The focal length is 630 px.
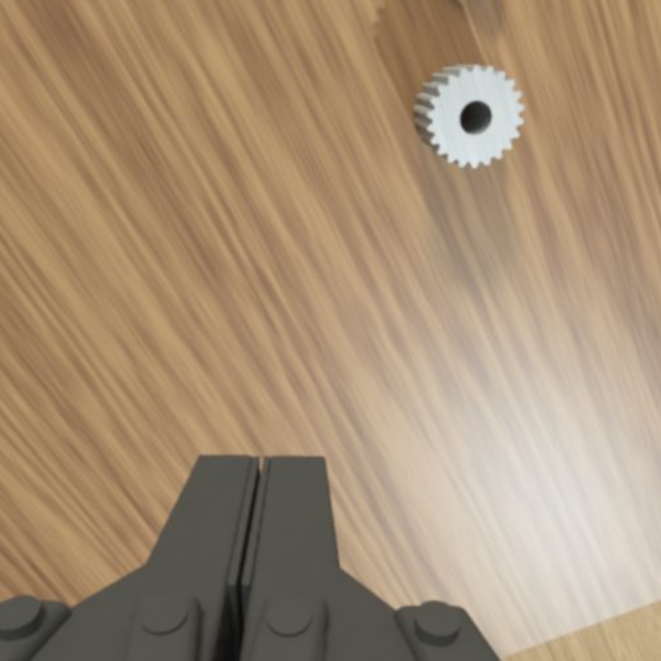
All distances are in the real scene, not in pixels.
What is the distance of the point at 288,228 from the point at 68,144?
6.7 centimetres

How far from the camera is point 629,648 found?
4.540 ft

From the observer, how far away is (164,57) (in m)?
0.171

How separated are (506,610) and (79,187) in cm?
22.4

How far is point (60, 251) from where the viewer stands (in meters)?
0.191

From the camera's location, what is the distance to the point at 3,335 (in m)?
0.200

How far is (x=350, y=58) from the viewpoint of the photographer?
17.3 cm

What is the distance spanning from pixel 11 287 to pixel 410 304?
0.409ft

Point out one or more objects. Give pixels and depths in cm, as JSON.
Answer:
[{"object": "gear", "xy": [481, 120], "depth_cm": 16.7}]

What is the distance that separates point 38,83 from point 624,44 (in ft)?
0.527

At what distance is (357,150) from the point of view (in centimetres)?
18.2

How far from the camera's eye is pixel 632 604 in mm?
257

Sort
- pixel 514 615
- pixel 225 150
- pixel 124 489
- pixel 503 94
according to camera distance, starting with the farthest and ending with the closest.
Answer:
pixel 514 615 → pixel 124 489 → pixel 225 150 → pixel 503 94

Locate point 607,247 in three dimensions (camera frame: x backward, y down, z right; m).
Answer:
(-0.197, -0.026, 0.086)

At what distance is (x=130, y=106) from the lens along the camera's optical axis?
0.575 ft

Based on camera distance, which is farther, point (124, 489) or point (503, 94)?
point (124, 489)

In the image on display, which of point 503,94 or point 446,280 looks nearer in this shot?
point 503,94

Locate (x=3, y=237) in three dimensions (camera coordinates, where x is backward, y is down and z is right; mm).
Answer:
(-188, -28, -98)
